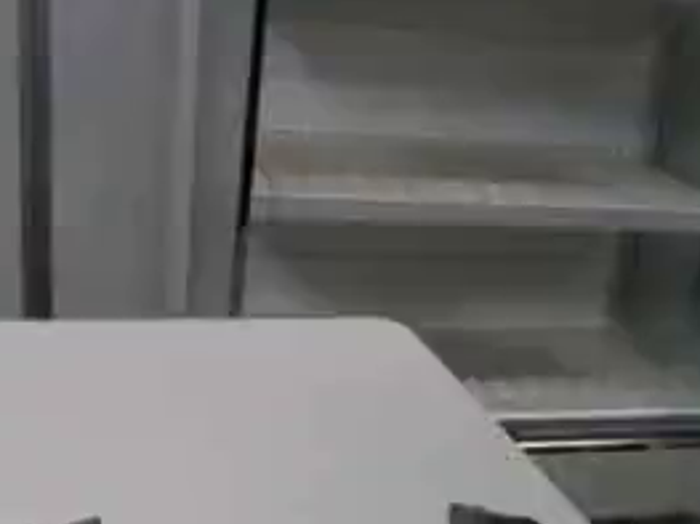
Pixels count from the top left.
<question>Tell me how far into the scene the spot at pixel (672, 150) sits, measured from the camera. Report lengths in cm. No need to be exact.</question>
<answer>Looks like 185 cm.</answer>
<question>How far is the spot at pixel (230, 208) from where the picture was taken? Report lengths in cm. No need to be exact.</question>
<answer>The camera is 124 cm from the spot at pixel (230, 208).</answer>
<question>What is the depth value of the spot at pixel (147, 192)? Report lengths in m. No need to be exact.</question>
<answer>Maybe 1.87 m.</answer>
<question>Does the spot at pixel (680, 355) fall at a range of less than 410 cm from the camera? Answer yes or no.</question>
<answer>yes</answer>
